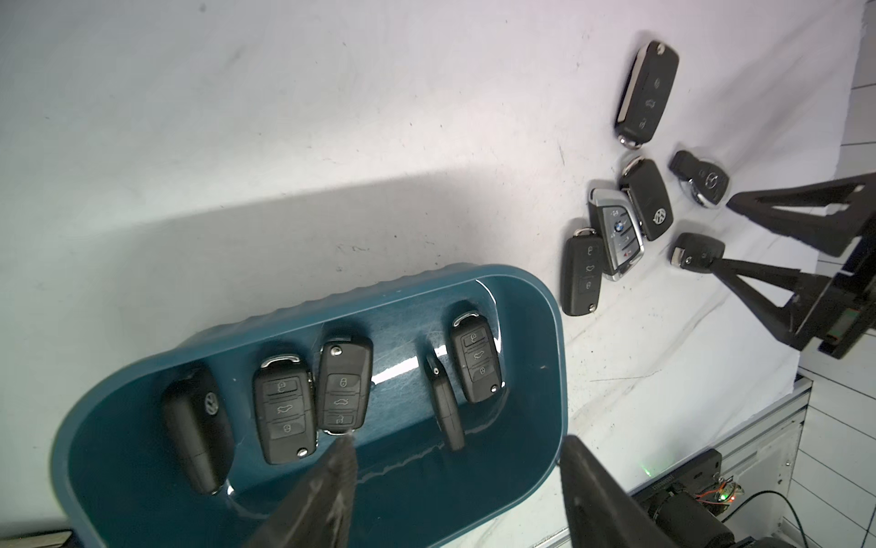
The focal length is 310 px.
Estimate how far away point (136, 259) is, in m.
0.163
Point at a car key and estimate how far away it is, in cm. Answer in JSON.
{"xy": [281, 379], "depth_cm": 18.3}
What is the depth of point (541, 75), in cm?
21.2
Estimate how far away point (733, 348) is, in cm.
38.0
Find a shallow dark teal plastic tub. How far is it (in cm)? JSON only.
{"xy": [430, 492], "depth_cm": 21.7}
